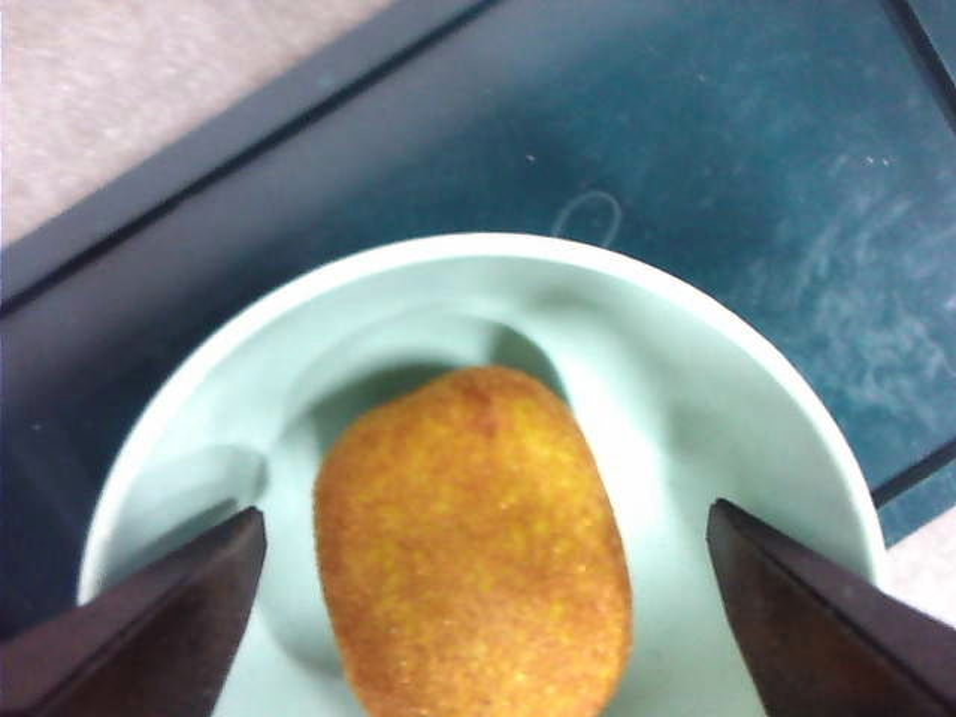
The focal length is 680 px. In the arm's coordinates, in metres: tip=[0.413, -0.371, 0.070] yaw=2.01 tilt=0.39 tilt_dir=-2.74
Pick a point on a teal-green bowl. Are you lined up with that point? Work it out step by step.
Teal-green bowl: pixel (717, 405)
Where the gripper would land: (494, 521)
Offset right in the image ≈ 0.041 m
Offset up in the image ≈ 0.022 m
Image right, in the arm's axes = (cos(yaw), sin(yaw)) = (cos(2.01), sin(2.01)) = (-0.425, 0.905)
Image up, in the arm's axes = (-sin(yaw), cos(yaw)) = (-0.905, -0.425)
Move = offset right × image right + offset up × image up = 0.041 × (-0.425, 0.905) + 0.022 × (-0.905, -0.425) = (-0.037, 0.028) m
New position = tip + move = (0.413, -0.371) + (-0.037, 0.028) = (0.376, -0.343) m
Distance to move = √((-0.037)² + 0.028²) = 0.046 m
Lined up (within 0.02 m)? 0.046 ≥ 0.02, so no
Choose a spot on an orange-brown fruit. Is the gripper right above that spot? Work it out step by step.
Orange-brown fruit: pixel (471, 554)
Where the gripper would land: (494, 521)
Offset right in the image ≈ -0.004 m
Offset up in the image ≈ -0.001 m
Image right, in the arm's axes = (cos(yaw), sin(yaw)) = (cos(2.01), sin(2.01)) = (-0.425, 0.905)
Image up, in the arm's axes = (-sin(yaw), cos(yaw)) = (-0.905, -0.425)
Move = offset right × image right + offset up × image up = -0.004 × (-0.425, 0.905) + (-0.001) × (-0.905, -0.425) = (0.003, -0.003) m
New position = tip + move = (0.413, -0.371) + (0.003, -0.003) = (0.416, -0.374) m
Distance to move = √(0.003² + (-0.003)²) = 0.004 m
Lined up (within 0.02 m)? 0.004 < 0.02, so yes
